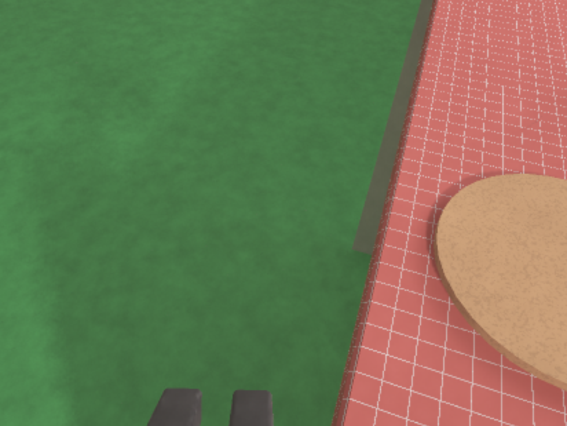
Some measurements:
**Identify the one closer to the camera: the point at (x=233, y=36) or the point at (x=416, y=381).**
The point at (x=416, y=381)

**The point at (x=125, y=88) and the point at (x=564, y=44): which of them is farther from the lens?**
The point at (x=125, y=88)

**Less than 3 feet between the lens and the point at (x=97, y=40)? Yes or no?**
No

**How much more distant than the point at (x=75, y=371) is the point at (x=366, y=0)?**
4.5 feet

